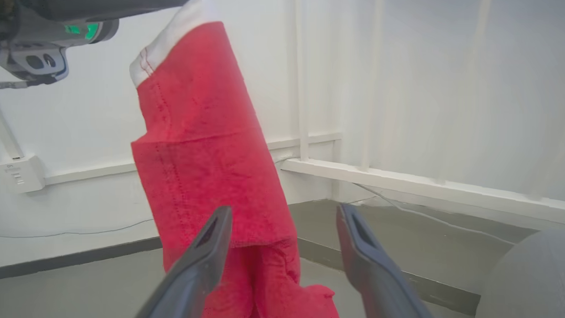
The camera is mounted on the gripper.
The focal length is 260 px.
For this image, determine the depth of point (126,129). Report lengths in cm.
76.5
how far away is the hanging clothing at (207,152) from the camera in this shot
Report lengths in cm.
16.2
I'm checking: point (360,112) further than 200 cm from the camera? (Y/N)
N
